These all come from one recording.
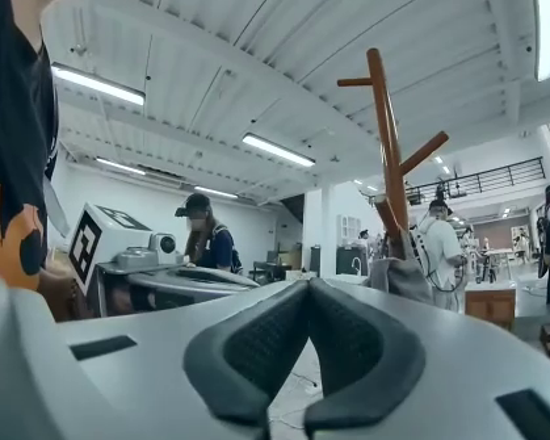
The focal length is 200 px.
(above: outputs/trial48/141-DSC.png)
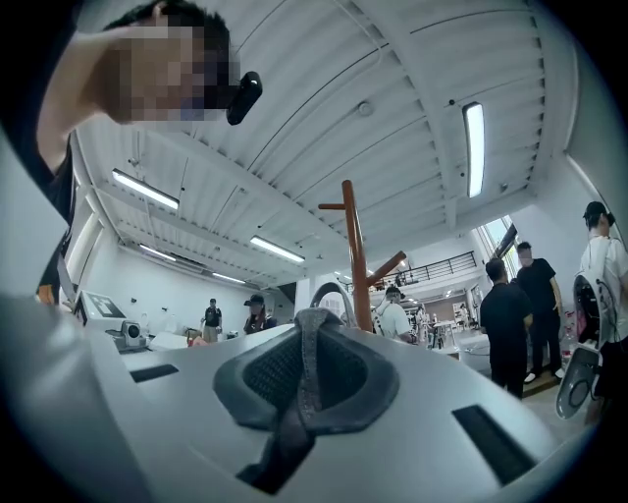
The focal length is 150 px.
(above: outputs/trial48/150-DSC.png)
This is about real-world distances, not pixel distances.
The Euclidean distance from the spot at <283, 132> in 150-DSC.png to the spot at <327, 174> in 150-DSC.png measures 0.71 m.
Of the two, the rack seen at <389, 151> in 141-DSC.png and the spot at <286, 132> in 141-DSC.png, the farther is the spot at <286, 132> in 141-DSC.png.
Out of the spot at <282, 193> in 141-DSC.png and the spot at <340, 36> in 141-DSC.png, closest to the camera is the spot at <340, 36> in 141-DSC.png.
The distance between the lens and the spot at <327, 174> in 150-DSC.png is 1.72 m.
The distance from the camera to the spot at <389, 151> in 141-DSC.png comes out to 0.27 m.
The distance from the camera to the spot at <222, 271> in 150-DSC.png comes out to 4.35 m.
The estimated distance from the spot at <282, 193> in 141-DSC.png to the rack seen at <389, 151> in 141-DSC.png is 4.57 m.
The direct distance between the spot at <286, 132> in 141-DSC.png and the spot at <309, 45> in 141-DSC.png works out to 1.51 m.
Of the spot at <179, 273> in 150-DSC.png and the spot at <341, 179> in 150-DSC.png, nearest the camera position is the spot at <341, 179> in 150-DSC.png.
